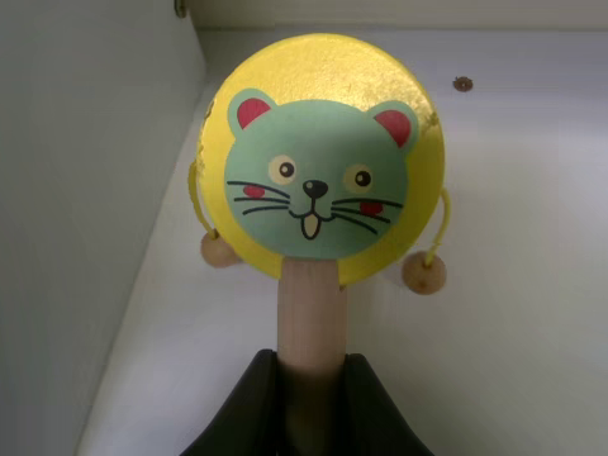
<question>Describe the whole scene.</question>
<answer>A toy rattle drum with a wooden handle is held between the dark fingers of a gripper at the bottom of the view. Its round yellow face shows a smiling green animal with whiskers, and a wooden bead hangs from a yellow cord on each side. Behind it are a pale surface with a small brownish spot and a grey panel along the left.</answer>
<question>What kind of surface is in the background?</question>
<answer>A plain, whitish flat surface.</answer>
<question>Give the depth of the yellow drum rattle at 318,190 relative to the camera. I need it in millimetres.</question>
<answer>78 mm.</answer>
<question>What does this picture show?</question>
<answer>A gripper holds a toy rattle drum by its wooden handle, with a green cartoon animal face on its yellow round head.</answer>
